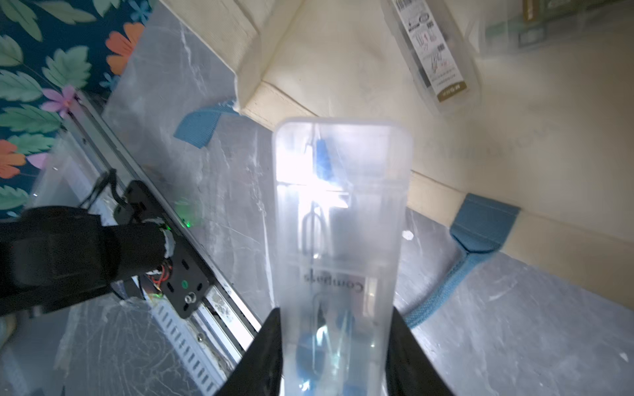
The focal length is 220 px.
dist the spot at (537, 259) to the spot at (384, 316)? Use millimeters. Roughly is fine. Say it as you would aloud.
one hundred eighty-eight millimetres
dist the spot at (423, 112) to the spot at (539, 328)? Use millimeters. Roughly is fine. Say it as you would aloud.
two hundred millimetres
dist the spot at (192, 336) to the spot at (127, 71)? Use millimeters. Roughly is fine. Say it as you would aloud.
three hundred ninety-two millimetres
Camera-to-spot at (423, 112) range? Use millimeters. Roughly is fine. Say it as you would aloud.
two hundred fourteen millimetres
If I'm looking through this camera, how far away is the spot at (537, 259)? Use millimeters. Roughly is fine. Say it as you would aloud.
one hundred eighty-seven millimetres
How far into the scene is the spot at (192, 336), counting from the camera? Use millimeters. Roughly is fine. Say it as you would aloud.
two hundred ninety-five millimetres
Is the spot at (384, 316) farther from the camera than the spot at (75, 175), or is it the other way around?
the spot at (75, 175)
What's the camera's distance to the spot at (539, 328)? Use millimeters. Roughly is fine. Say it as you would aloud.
one hundred eighty-six millimetres
